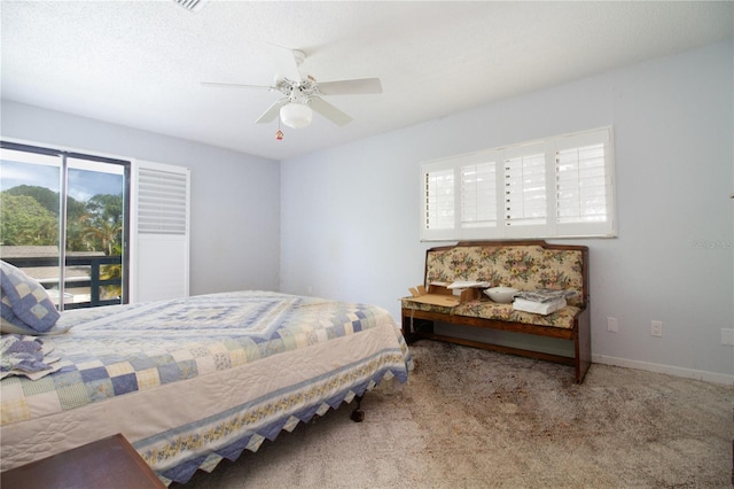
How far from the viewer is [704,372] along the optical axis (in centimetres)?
243

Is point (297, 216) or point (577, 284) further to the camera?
point (297, 216)

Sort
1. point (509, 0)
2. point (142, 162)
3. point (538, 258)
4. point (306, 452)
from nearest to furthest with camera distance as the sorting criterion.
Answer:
1. point (306, 452)
2. point (509, 0)
3. point (538, 258)
4. point (142, 162)

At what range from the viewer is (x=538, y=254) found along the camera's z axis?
303 centimetres

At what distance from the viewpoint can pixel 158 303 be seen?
2.24m

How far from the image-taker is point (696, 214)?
2482 mm

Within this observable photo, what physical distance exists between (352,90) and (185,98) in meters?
1.93

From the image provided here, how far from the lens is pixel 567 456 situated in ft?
5.14

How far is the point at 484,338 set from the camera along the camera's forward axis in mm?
3387

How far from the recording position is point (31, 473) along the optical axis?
711 millimetres

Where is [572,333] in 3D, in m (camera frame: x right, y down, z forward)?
(1.40, 0.60, 2.34)

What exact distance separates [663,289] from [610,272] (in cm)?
34

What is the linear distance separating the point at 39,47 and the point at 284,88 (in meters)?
1.78

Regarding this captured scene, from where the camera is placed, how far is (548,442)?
1683 millimetres

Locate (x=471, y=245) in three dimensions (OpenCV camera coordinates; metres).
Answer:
(1.06, 0.01, 3.48)

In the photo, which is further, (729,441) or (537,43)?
(537,43)

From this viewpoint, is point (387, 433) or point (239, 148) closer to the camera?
point (387, 433)

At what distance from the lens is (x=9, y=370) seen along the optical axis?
983 millimetres

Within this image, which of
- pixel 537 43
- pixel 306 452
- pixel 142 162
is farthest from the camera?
pixel 142 162

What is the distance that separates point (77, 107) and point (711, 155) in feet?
17.9

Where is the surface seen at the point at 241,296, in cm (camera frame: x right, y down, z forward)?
(-91, 38, 251)

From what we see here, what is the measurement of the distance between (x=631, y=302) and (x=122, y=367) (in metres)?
3.29

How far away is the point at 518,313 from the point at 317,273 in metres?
3.10
